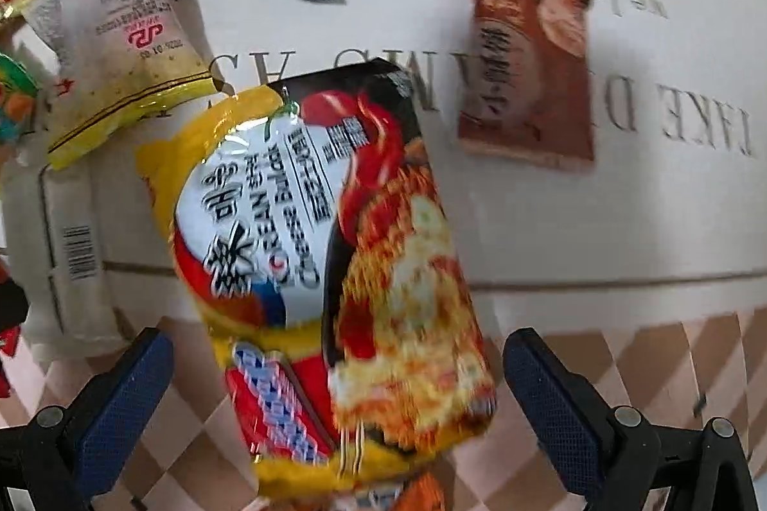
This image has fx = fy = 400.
> Does the left side of the frame lie nearer to the brown packet near (528, 78) than the right side does?
no
> If one person said the brown packet near (528, 78) is left of the yellow Korean noodle packet near (300, 217) and another said the yellow Korean noodle packet near (300, 217) is left of the brown packet near (528, 78), which claim would be wrong, the second claim or the first claim?
the first claim
> Which would take more wrapping paper to cover completely, the brown packet near (528, 78) or the yellow Korean noodle packet near (300, 217)?
the yellow Korean noodle packet
